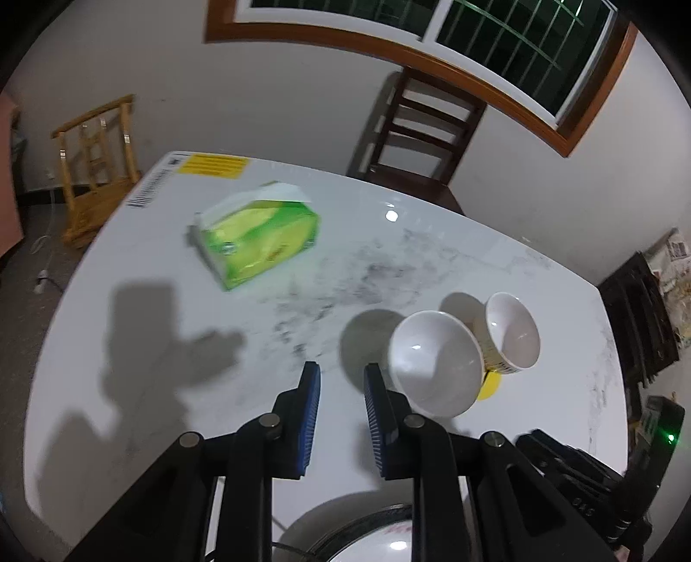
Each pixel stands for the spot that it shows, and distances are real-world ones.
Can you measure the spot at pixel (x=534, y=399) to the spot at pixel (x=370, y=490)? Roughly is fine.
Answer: 30 centimetres
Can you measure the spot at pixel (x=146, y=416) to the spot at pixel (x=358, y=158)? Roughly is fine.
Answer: 106 centimetres
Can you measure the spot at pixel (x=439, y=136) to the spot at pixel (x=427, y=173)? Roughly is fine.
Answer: 18 centimetres
